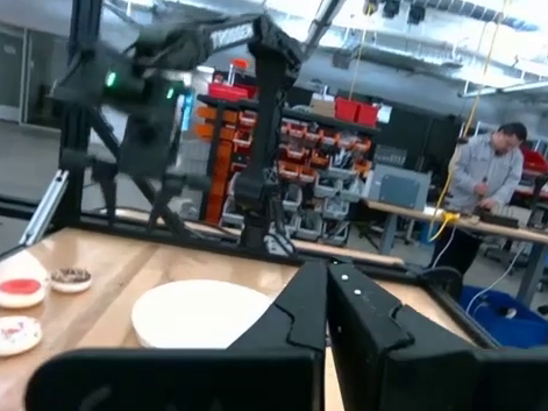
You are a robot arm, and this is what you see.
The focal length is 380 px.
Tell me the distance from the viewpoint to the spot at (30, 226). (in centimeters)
Looks like 61.6 centimeters.

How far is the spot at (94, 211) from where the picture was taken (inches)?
Approximately 29.4 inches.

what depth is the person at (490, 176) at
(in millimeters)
About 2399 millimeters.

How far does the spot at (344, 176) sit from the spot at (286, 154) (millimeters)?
My estimate is 403 millimeters.

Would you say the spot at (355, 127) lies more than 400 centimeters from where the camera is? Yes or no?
No.

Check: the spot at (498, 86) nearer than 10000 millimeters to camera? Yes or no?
Yes.

